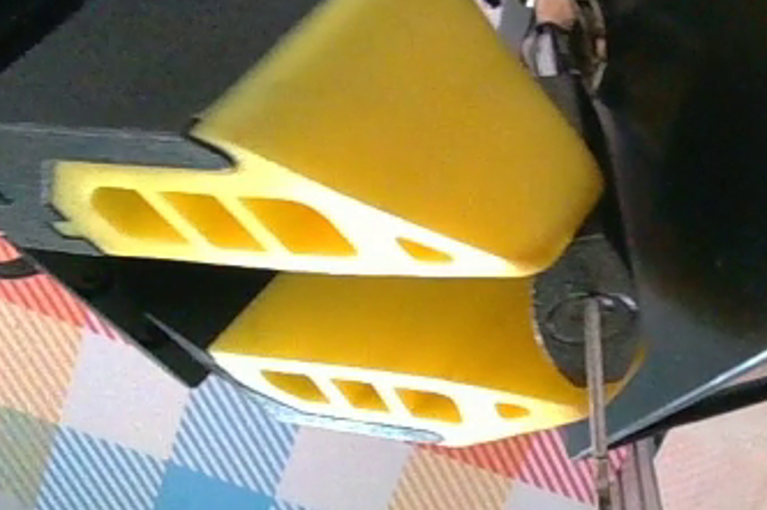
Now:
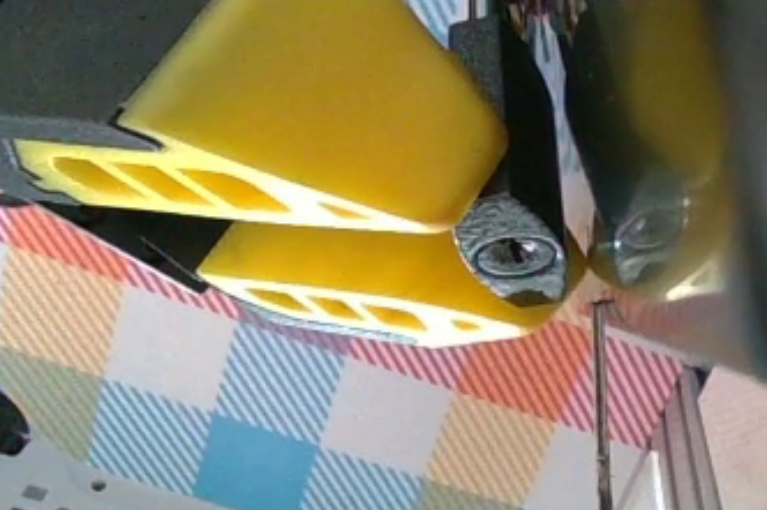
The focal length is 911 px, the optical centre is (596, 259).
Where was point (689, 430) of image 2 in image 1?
[644, 488]
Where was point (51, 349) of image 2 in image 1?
[5, 394]
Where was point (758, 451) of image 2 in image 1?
out of view
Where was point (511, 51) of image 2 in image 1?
moved
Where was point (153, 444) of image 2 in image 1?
[105, 492]
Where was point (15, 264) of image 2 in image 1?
out of view
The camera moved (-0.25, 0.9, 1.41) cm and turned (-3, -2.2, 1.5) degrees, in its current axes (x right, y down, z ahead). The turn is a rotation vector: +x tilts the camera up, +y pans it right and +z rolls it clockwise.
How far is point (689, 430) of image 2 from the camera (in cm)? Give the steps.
Match in image 1: (644, 488)
Lens distortion: small
Corrected for the turn = (644, 488) rotated by (3, 2.2, -1.5) degrees = (684, 437)
Disparity in y = 437 - 430 = 7 px, too small to triangulate
Estimated depth ≈ 64.1 cm
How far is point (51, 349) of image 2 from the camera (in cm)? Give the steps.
Match in image 1: (5, 394)
Lens distortion: small
Corrected for the turn = (5, 394) rotated by (3, 2.2, -1.5) degrees = (60, 357)
Disparity in x = 60 - 51 = 9 px, too small to triangulate
Estimated depth ≈ 69.9 cm
